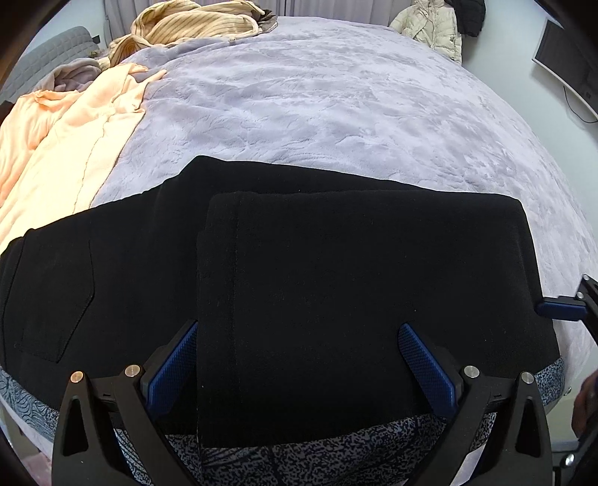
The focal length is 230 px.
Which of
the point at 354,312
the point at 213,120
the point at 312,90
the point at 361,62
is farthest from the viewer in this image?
the point at 361,62

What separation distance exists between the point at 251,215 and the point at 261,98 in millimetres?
206

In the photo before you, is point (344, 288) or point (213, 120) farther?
point (213, 120)

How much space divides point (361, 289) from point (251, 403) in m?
0.07

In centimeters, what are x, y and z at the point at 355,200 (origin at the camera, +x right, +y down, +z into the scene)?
(3.1, -3.0, 12.3)

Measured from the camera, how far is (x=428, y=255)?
0.12 meters

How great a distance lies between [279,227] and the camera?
11.5 cm

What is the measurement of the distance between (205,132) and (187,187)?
0.10 m

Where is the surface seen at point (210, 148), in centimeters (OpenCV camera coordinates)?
(-8.3, -9.8, 18.6)

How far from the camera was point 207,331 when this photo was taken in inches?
3.81

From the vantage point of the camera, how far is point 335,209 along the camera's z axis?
0.394ft

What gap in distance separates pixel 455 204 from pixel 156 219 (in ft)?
0.64

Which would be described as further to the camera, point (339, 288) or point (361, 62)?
point (361, 62)

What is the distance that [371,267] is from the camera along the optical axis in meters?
0.11

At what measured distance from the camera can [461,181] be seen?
17.3 cm

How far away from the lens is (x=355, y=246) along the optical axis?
0.12 m

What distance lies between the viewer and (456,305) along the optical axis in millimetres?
109

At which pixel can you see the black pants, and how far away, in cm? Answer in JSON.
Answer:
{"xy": [299, 283], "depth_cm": 10.8}
